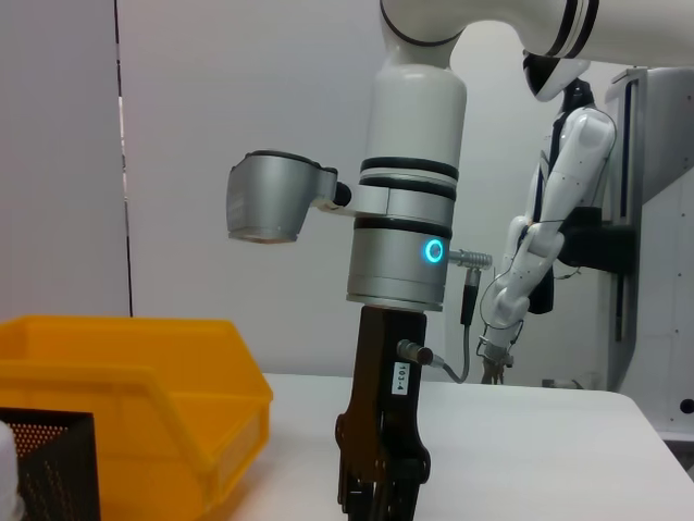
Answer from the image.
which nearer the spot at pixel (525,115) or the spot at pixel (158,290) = spot at pixel (158,290)
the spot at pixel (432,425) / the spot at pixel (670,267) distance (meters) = 1.54
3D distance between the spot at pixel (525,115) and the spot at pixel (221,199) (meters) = 1.85
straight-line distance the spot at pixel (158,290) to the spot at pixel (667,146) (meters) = 1.58
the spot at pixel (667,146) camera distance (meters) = 1.88
